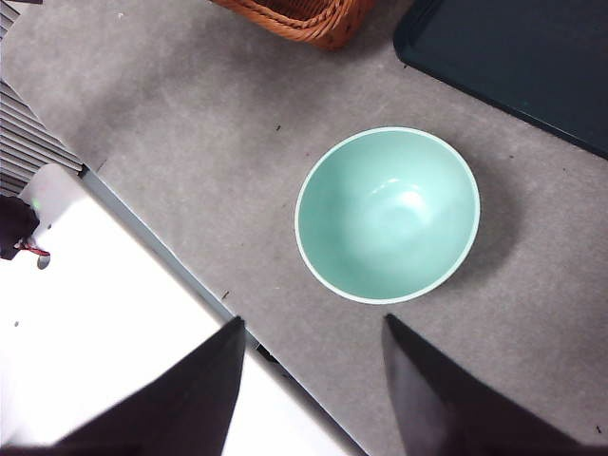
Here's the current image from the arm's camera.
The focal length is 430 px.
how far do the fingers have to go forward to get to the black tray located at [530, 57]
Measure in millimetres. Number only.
241

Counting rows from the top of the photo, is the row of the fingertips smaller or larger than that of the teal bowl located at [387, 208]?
Larger

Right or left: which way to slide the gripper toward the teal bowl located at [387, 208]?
right

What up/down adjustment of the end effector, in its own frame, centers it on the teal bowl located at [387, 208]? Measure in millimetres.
down 35

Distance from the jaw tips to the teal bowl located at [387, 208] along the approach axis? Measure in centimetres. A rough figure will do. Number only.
21

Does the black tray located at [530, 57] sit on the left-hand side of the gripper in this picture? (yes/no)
No

